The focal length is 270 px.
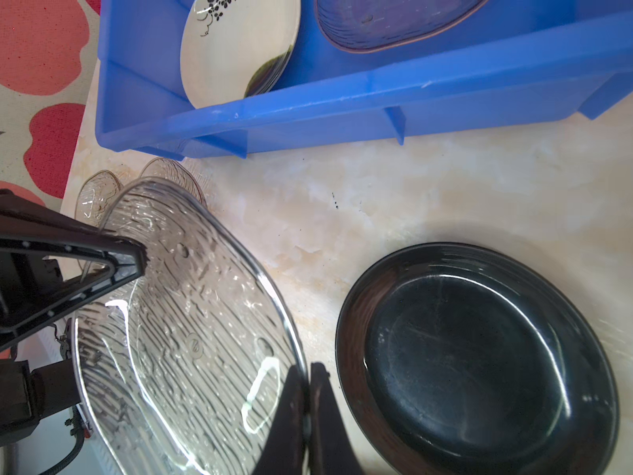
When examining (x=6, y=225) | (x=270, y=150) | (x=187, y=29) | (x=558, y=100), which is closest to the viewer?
(x=6, y=225)

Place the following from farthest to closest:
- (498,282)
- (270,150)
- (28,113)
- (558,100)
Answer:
1. (28,113)
2. (270,150)
3. (498,282)
4. (558,100)

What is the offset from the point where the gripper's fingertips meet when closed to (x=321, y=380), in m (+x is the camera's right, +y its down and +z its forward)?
(0.006, -0.006, -0.013)

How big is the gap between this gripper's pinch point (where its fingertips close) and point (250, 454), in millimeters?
76

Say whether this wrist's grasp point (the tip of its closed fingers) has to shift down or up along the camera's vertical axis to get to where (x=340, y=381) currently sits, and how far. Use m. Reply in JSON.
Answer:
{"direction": "down", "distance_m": 0.054}

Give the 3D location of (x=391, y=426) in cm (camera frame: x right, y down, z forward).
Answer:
(5.2, 12.4, 19.4)

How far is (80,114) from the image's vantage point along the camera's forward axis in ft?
1.625

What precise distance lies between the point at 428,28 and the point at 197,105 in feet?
0.727

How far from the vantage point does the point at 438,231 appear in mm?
194

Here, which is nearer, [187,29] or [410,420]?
[410,420]

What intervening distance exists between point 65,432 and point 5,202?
0.528 metres

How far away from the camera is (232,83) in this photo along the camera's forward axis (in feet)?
0.881

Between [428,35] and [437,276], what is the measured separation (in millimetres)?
146

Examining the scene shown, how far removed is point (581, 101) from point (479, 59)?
3.28 inches

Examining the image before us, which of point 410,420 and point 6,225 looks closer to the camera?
point 6,225

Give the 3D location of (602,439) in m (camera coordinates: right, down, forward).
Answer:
(0.142, 0.095, 0.143)

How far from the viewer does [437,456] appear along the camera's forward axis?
0.594 feet

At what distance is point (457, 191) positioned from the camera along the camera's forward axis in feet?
0.618

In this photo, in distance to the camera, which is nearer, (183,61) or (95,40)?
(183,61)

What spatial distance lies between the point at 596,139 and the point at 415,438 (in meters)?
0.206

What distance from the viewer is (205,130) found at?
173 millimetres

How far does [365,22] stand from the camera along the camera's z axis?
0.197 m

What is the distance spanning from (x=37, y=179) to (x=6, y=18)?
0.246 metres

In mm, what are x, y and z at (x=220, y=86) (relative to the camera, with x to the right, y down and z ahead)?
(-104, -153, 276)

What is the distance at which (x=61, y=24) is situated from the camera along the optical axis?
16.65 inches

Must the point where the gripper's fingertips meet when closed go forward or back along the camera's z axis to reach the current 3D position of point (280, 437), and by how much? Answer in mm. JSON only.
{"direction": "back", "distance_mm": 32}

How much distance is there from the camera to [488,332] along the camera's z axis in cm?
17.4
